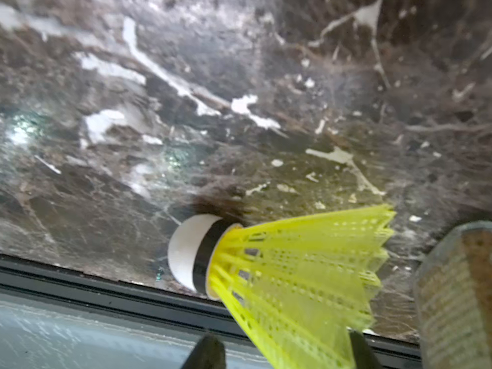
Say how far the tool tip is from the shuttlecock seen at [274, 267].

roughly 25 millimeters

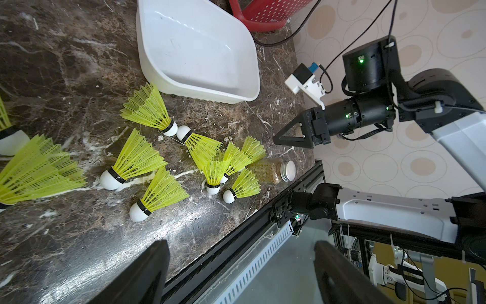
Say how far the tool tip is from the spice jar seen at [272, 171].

roughly 283 millimeters

